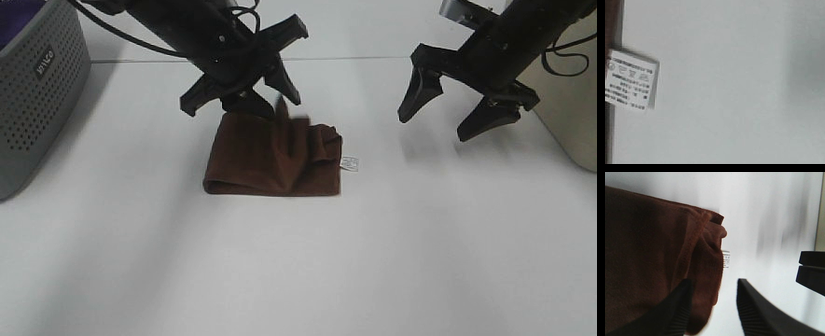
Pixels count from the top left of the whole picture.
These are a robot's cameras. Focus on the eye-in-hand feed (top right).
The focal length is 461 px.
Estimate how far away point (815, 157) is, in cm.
19.1
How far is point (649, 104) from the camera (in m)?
0.221
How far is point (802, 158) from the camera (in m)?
0.194
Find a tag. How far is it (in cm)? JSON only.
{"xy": [629, 81], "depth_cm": 22.3}
